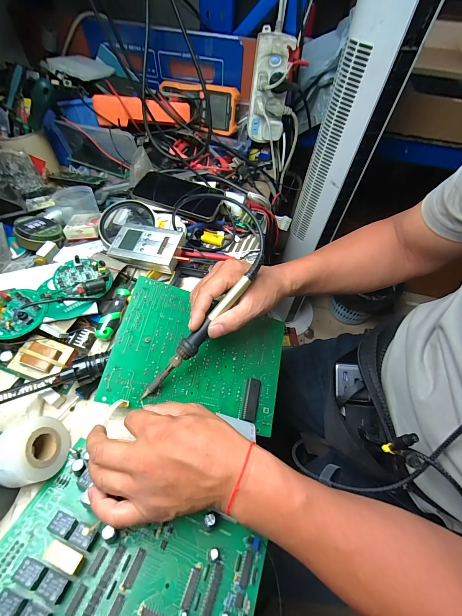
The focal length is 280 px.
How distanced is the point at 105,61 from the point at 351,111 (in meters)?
0.53

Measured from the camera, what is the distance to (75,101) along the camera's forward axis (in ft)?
1.78

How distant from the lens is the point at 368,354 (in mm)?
388

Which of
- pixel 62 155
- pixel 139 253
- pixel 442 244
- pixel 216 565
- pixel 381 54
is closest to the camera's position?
pixel 216 565

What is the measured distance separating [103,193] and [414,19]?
1.953ft

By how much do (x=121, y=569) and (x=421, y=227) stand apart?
48.2 centimetres

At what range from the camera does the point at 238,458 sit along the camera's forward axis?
0.788 feet

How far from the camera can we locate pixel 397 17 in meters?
0.45

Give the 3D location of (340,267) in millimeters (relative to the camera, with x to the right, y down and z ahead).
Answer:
(151, -56, 384)

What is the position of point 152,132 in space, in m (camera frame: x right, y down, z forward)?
(-0.156, -0.348, 0.552)

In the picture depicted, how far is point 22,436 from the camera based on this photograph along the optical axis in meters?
0.27

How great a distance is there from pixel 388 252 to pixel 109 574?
0.47 metres

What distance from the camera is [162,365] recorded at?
34.1cm

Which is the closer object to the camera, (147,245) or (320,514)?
(320,514)

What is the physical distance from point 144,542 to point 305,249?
768mm

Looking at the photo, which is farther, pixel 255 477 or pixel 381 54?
pixel 381 54

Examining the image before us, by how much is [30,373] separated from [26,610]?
209 mm

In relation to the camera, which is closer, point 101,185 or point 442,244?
point 442,244

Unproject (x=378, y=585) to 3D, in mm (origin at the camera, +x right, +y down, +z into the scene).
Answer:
(109, 205, 206)

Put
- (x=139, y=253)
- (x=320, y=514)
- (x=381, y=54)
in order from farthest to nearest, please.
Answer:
1. (x=381, y=54)
2. (x=139, y=253)
3. (x=320, y=514)

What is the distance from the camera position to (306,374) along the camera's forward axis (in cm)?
52.0

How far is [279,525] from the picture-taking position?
226 millimetres

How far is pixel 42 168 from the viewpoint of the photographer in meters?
0.55
